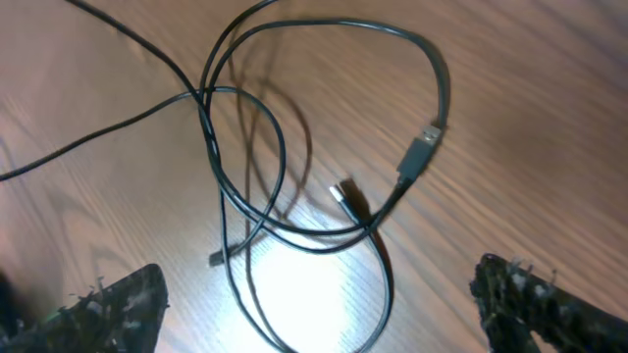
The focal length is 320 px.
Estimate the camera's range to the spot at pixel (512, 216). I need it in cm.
About 21.1 cm

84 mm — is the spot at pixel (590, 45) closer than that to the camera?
No

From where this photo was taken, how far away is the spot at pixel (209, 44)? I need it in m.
About 0.310 m

